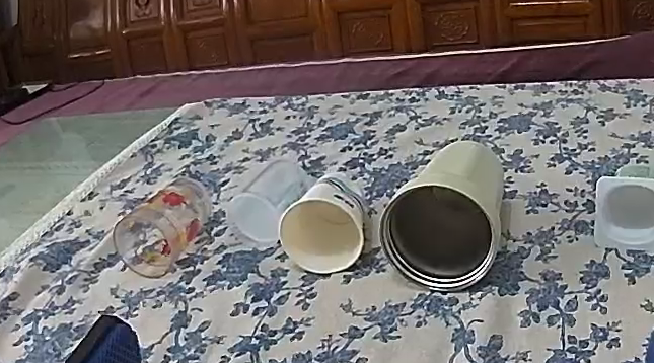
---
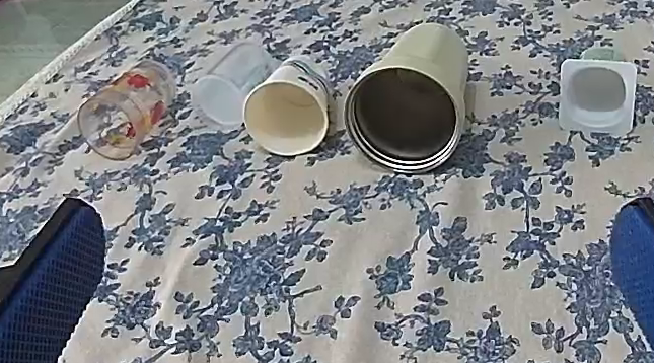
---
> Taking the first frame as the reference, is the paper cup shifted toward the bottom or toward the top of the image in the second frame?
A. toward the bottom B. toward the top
B. toward the top
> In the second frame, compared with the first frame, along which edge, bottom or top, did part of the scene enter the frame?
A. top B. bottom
B. bottom
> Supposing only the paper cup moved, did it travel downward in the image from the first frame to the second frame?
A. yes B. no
B. no
